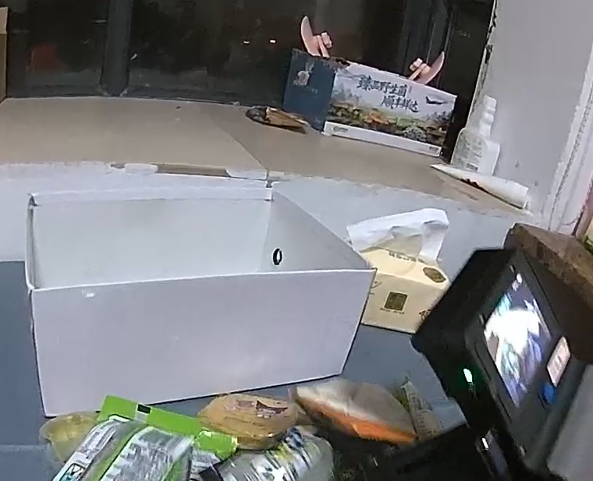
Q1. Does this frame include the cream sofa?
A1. No.

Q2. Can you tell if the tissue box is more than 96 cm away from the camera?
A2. No.

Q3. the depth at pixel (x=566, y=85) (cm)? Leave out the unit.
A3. 77.5

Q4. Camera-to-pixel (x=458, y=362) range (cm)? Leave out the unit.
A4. 19.9

